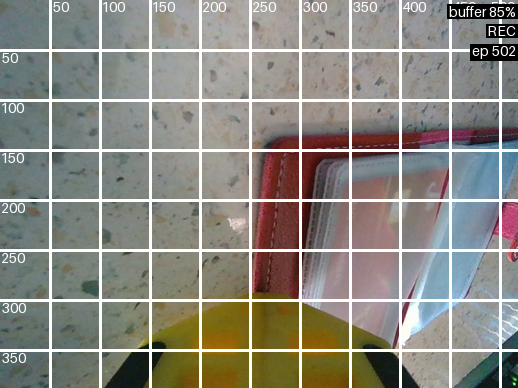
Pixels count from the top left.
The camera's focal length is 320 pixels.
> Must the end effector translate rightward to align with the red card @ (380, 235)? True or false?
true
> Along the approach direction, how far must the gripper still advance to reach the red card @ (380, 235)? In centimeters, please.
1.6 cm
